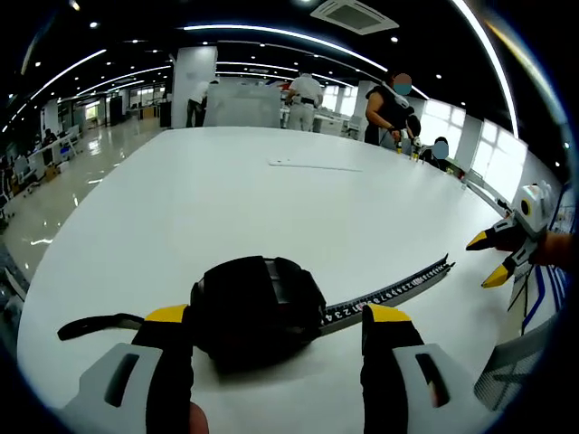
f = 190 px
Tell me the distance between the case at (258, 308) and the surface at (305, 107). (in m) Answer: About 2.685 meters
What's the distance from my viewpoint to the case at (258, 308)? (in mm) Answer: About 83 millimeters
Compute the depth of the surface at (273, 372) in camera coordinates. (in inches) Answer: About 4.5 inches
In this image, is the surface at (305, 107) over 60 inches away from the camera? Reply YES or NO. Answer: YES
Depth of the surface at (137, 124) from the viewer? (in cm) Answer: About 351.0 centimeters
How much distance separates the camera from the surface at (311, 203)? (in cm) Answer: About 34.0 centimeters
